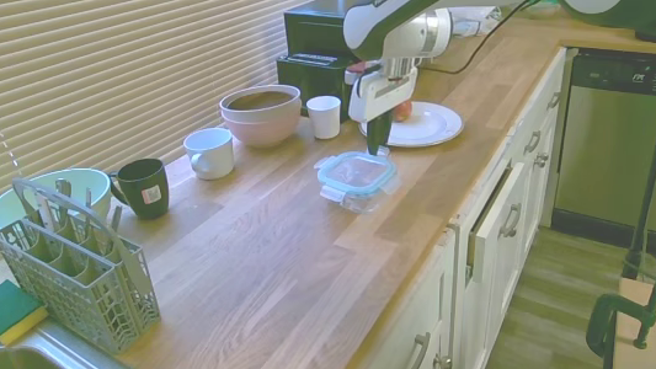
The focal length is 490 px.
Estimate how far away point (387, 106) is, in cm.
92.2
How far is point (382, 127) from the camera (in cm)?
95.0
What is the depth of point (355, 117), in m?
0.868
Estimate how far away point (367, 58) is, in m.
0.750
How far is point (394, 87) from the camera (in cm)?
93.0
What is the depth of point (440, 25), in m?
0.762
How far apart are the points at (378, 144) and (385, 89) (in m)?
0.120
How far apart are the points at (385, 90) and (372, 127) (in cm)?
8.5
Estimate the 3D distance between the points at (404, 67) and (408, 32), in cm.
13.9
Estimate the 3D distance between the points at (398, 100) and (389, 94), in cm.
4.5
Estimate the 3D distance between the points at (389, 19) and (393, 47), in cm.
7.5
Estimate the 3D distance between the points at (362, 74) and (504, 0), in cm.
30.2
